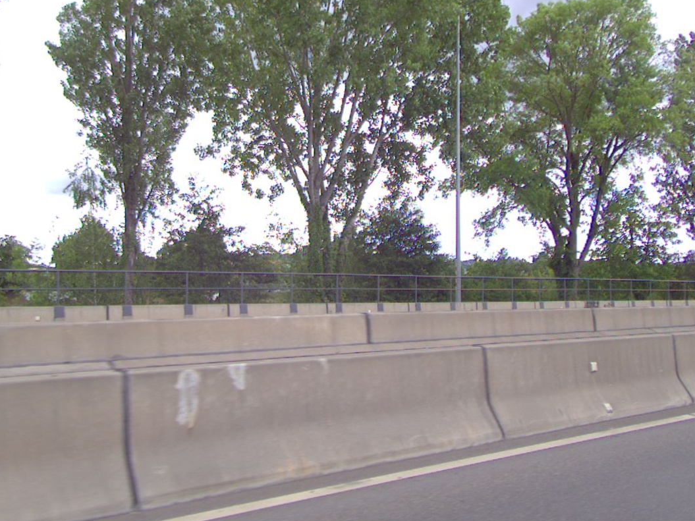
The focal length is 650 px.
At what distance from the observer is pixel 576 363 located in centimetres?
727

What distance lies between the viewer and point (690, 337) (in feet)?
29.5

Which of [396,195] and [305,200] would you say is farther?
[396,195]

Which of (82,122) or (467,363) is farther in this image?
(82,122)

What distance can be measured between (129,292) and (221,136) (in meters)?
7.98

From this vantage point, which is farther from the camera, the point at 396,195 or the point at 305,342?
the point at 396,195

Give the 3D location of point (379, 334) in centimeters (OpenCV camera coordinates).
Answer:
(26, 64, 589)

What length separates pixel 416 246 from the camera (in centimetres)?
3582

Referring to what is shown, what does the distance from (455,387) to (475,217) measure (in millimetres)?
37069

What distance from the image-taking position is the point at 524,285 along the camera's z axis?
42915 mm

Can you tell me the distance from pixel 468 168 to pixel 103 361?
37.9 metres

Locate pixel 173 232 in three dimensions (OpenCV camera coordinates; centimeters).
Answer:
(-736, -116, 2668)

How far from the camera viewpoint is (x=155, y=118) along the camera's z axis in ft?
65.1

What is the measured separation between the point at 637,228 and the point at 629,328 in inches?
1639

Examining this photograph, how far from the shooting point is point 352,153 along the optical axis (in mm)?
27115

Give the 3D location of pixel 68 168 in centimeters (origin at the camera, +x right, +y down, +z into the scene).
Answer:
(-1093, -349, 2418)

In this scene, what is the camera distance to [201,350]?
4.65 meters

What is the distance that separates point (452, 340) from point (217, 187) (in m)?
22.8

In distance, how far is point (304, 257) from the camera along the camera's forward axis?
85.5 ft

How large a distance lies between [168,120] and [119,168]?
8.71 feet

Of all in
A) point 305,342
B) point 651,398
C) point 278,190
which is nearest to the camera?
point 305,342

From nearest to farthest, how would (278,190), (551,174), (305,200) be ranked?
1. (305,200)
2. (278,190)
3. (551,174)

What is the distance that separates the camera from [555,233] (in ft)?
125
